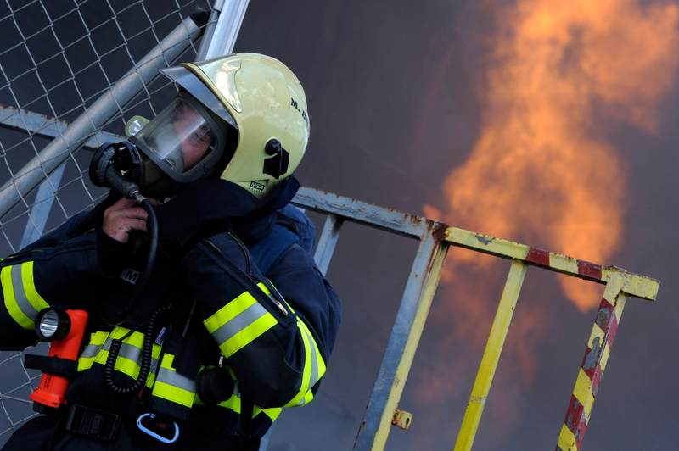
Q: What is the depth value of the cream yellow helmet?
A: 4.4ft
Q: how far is it the spot at <213, 102> to the breathing mask at pixel <165, 151>
A: 0.4ft
Q: Distance of the black rubber hose at pixel <147, 266> from the lens?
A: 4.1ft
Q: Camera distance of the spot at <213, 102>?
A: 4.4ft
Q: Along the viewing direction, how far away is the spot at <115, 316>?
A: 4.3ft
Q: What's the distance from my viewpoint to the orange flashlight?
A: 4.2ft
Q: What distance is the breathing mask from the camera at?
A: 4.3ft
